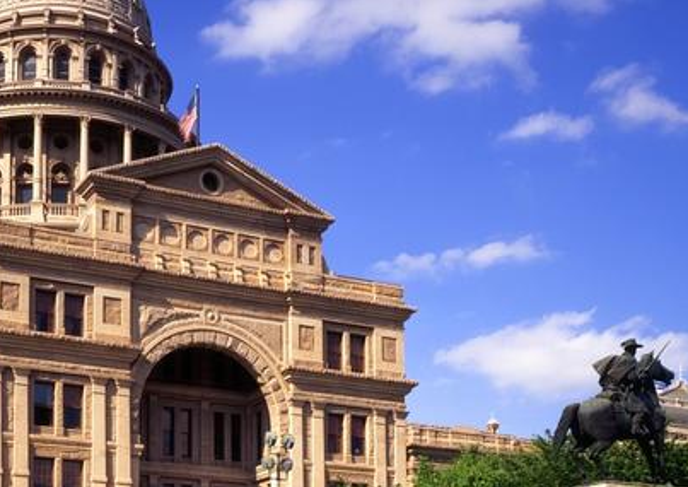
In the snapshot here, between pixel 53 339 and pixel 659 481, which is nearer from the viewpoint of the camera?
pixel 659 481

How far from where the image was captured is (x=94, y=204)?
7628 cm

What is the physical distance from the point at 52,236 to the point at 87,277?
281 cm

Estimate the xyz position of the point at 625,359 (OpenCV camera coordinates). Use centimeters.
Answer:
(616, 255, 3277)

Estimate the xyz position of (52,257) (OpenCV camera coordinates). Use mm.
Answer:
(-14848, 703, 73794)

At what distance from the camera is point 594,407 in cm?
3232

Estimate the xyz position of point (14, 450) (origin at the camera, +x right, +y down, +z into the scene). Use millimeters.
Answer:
(-16046, 10086, 70617)

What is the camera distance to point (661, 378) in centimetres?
3313

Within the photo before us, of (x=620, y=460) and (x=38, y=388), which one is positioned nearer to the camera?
(x=620, y=460)

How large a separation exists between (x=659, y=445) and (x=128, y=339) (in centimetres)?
4650

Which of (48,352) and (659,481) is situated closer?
(659,481)

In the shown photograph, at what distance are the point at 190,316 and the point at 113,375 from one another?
602 centimetres

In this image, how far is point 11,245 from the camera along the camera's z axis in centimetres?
7264

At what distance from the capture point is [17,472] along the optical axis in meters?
70.4

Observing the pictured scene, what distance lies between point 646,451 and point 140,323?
1848 inches

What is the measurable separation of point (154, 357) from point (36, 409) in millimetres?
7217

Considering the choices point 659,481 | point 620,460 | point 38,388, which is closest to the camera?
point 659,481

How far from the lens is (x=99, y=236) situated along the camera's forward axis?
7619 cm

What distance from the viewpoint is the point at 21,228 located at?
73783mm

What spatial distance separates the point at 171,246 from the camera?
3126 inches

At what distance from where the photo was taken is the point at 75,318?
2949 inches

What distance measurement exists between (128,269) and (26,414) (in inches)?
376

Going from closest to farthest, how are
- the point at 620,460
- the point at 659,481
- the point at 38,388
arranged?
the point at 659,481 → the point at 620,460 → the point at 38,388
